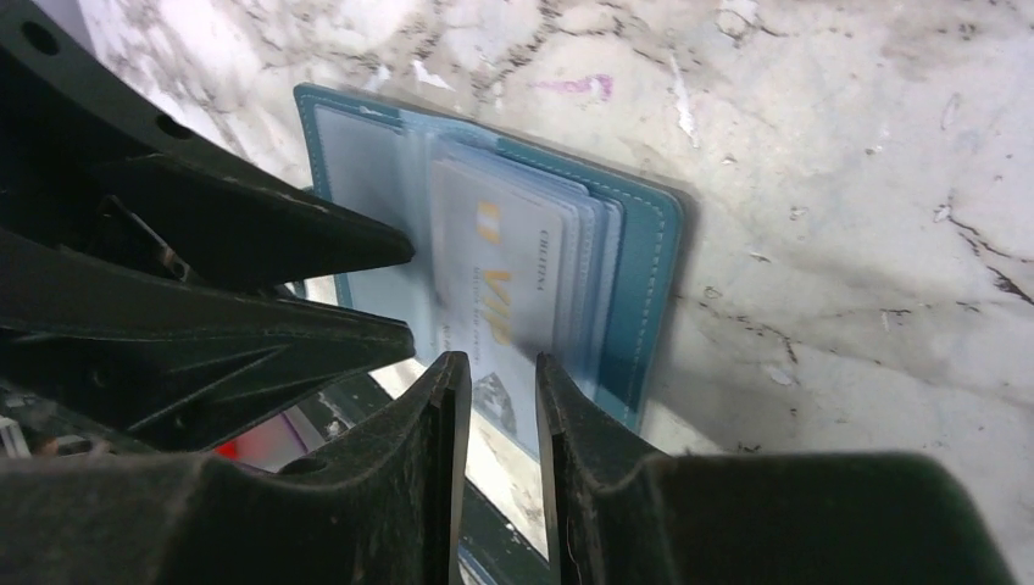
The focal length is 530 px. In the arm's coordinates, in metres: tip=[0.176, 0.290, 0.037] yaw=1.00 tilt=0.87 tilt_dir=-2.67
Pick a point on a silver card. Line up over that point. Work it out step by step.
Silver card: at (512, 294)
Spot straight below the gripper: (531, 345)
Error right in the picture ~ -0.007 m
Error up in the picture ~ 0.015 m
Picture right, in the arm's axes = (cos(yaw), sin(yaw)) = (cos(1.00), sin(1.00)) = (0.540, 0.841)
Picture up, in the arm's axes = (-sin(yaw), cos(yaw)) = (-0.841, 0.540)
Move = error right * picture right + error up * picture up = -0.007 * (0.540, 0.841) + 0.015 * (-0.841, 0.540) = (-0.016, 0.002) m
Goal = tip + move = (0.176, 0.290) + (-0.016, 0.002) = (0.160, 0.292) m
Distance to move = sqrt((-0.016)**2 + 0.002**2) = 0.016 m
Already lined up (within 0.02 m)? 0.016 < 0.02, so yes
